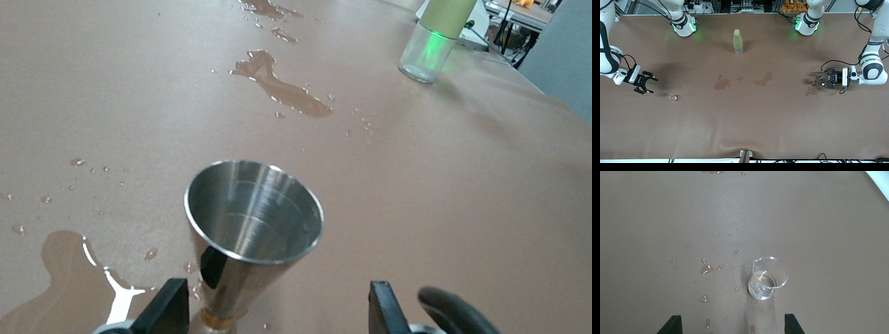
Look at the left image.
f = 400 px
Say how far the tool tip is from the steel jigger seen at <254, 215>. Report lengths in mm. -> 41 millimetres.
